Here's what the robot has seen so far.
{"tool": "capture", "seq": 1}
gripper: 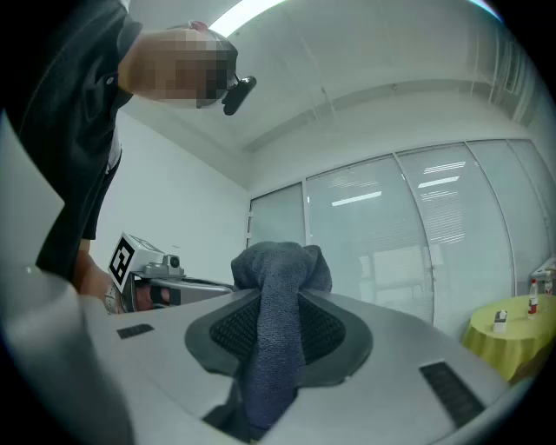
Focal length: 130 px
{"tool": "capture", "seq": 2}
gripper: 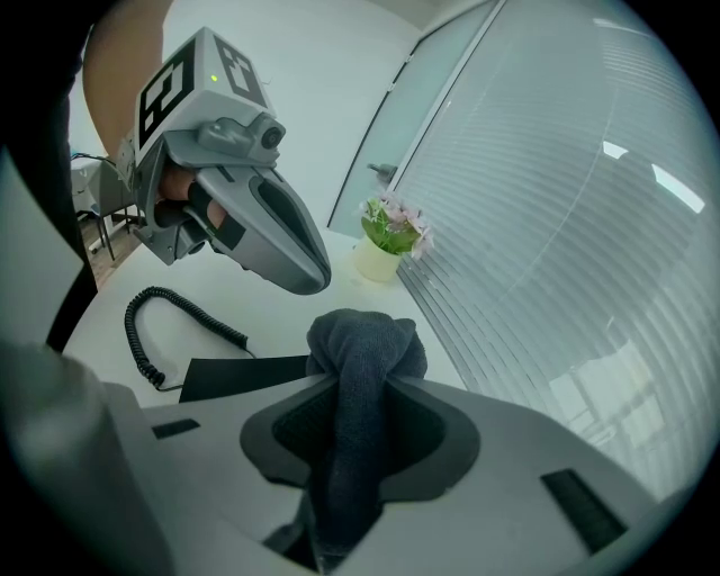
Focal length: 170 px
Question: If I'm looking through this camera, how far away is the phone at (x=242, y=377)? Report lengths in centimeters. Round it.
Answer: 11

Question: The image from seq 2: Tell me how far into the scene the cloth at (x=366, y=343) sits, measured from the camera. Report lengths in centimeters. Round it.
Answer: 10

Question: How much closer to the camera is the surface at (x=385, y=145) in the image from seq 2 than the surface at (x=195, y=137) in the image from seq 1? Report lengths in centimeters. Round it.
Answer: 62

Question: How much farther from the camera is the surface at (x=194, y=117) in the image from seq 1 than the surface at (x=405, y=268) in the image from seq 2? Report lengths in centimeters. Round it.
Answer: 93

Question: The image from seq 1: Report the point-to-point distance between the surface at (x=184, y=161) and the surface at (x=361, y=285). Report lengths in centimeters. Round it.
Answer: 220

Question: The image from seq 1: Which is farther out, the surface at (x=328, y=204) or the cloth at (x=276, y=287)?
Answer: surface at (x=328, y=204)

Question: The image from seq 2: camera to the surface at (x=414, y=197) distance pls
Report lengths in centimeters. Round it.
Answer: 52

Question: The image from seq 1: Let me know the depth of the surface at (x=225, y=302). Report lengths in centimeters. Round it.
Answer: 7

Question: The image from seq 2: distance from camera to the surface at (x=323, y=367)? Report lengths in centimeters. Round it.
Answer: 11

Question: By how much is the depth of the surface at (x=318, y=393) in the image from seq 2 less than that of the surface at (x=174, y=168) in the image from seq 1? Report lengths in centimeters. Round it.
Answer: 107

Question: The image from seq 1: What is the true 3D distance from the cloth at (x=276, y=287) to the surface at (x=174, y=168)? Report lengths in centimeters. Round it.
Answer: 167

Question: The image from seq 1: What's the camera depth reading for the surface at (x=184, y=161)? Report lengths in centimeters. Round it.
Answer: 125

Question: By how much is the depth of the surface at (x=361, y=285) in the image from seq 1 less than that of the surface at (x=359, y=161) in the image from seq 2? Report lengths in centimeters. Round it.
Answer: 26

